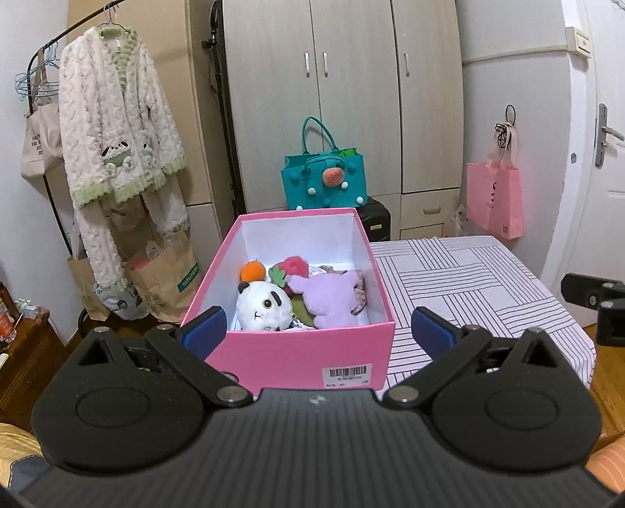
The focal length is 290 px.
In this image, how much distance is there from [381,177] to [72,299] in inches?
65.36

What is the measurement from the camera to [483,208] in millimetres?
1058

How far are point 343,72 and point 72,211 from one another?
143.4 cm

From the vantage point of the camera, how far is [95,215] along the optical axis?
2.429 feet

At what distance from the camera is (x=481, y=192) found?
3.486 feet

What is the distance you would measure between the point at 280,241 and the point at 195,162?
2.982 feet

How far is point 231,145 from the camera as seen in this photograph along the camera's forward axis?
4.010 feet

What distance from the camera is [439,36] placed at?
0.989 m

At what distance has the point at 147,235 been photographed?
1.264 metres

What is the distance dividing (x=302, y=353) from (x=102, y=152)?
2.893 feet

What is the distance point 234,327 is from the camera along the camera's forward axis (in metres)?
0.392

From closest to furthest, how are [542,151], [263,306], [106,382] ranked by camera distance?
[106,382] < [263,306] < [542,151]

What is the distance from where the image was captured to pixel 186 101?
3.538ft

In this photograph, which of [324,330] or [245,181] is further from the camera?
[245,181]

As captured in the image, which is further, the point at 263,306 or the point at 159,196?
the point at 159,196

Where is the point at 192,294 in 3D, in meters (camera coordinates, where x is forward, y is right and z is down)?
(1.161, -0.525, 0.231)

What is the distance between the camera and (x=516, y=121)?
84.6 centimetres

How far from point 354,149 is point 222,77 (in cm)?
62.5

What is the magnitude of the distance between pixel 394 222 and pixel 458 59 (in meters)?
0.875

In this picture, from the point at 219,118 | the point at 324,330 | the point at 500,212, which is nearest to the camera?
the point at 324,330

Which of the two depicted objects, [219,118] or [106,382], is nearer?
[106,382]

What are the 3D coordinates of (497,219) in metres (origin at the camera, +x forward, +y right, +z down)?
(0.971, 0.708, -0.085)

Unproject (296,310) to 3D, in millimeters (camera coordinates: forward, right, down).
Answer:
(386, -25, 94)
